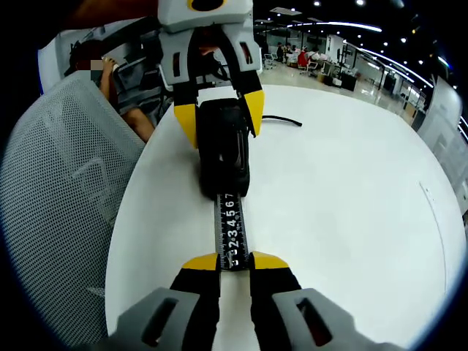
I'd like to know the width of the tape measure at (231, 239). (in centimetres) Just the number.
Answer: 2.5
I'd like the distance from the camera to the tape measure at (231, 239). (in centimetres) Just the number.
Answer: 12.5
